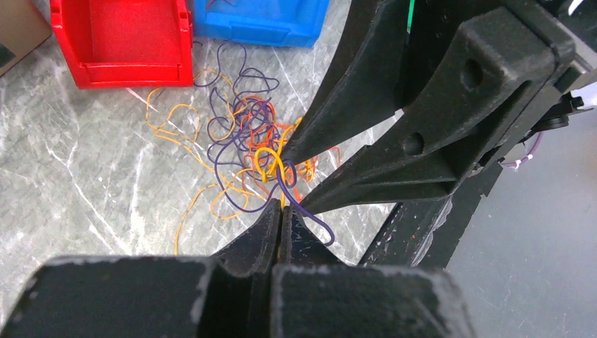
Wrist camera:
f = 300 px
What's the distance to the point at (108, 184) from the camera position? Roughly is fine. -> 35 centimetres.
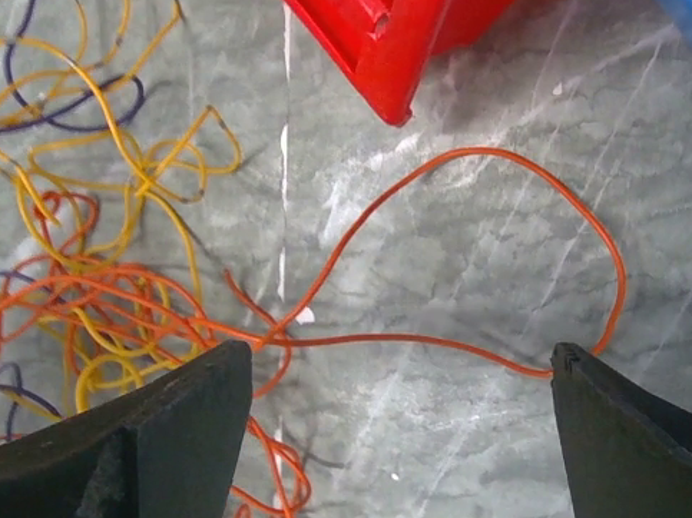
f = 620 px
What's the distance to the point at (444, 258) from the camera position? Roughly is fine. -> 19 centimetres.
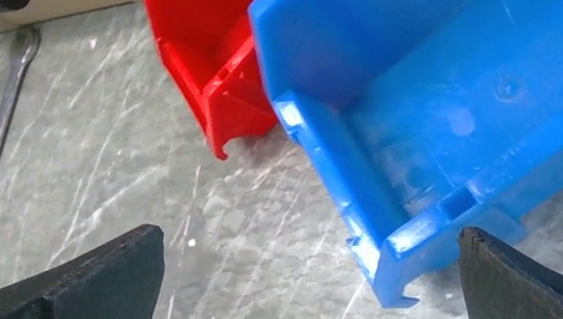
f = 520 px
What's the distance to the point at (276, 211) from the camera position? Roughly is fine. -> 37 centimetres.
